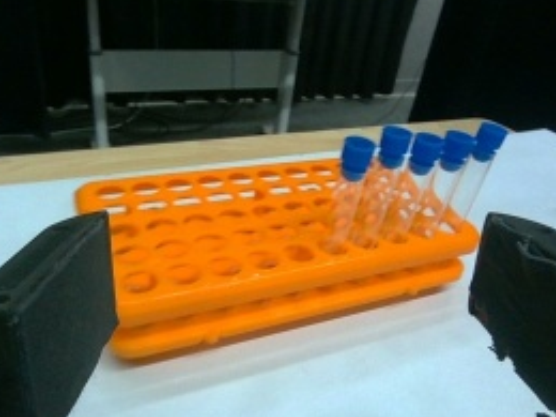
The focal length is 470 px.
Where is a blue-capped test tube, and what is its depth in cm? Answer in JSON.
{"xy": [381, 182], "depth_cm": 26.1}
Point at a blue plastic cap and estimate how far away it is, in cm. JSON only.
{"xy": [358, 150], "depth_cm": 24.5}
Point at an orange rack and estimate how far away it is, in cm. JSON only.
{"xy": [225, 270], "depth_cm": 25.0}
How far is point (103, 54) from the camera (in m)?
1.606
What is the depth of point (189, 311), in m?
0.235
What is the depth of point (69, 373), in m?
0.079
